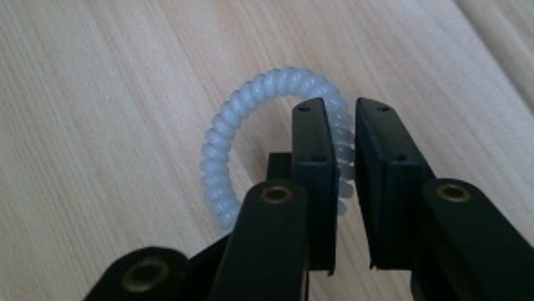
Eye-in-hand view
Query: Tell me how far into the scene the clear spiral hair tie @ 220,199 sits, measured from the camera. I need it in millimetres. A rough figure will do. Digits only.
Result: 124
